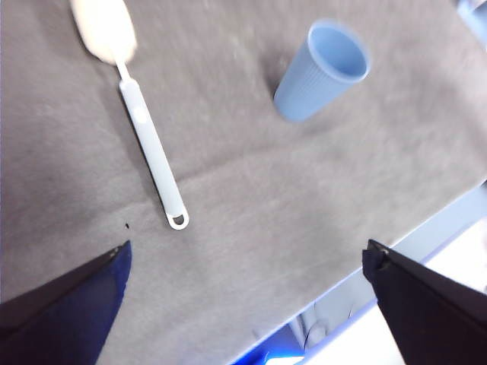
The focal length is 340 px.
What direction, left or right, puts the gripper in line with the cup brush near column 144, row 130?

Left.

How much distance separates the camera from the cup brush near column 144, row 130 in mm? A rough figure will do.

That's 353 millimeters.

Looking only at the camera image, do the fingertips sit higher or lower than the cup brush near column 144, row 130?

In the camera image, the fingertips appear lower than the cup brush near column 144, row 130.

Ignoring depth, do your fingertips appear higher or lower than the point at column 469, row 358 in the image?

The fingertips are higher in the image.

